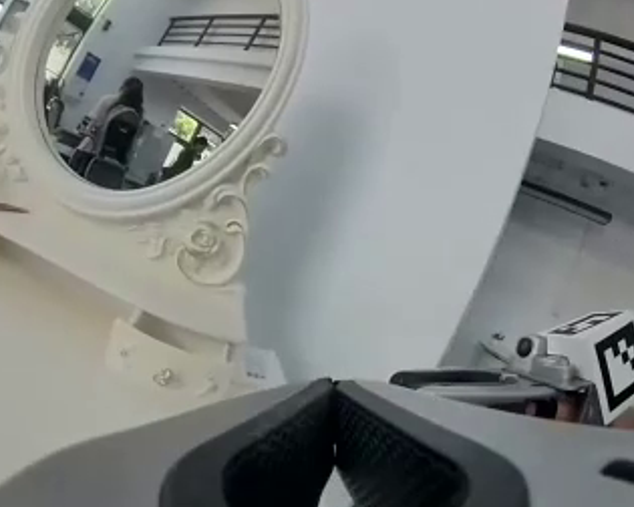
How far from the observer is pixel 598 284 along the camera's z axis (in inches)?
98.68

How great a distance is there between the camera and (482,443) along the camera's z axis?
6.3 cm

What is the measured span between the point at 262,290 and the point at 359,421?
77.7 cm

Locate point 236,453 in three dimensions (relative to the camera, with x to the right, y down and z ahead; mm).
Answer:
(-19, 47, 64)

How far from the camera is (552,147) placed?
6.298 ft

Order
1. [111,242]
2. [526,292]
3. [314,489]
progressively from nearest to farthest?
[314,489] → [111,242] → [526,292]

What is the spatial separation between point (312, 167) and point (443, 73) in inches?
17.62

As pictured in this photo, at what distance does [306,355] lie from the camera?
2.501ft

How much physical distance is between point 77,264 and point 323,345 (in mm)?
558

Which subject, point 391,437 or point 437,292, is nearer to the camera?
point 391,437

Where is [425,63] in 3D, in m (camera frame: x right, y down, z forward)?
(0.302, -0.529, 0.725)

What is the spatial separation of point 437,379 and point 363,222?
0.560 m

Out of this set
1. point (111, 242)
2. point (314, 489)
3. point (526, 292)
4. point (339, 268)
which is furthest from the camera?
point (526, 292)

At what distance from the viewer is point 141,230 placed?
501 millimetres

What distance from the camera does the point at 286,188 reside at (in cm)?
86.4

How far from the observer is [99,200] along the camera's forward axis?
45.9cm

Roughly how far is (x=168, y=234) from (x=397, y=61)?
0.764 metres

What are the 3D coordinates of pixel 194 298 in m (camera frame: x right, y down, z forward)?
(-0.215, 0.081, 0.512)

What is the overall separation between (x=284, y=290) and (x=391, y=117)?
21.64 inches

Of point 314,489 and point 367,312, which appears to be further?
point 367,312

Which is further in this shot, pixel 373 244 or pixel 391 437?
pixel 373 244

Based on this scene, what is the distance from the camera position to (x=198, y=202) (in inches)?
20.31

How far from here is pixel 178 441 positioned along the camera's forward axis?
67 millimetres
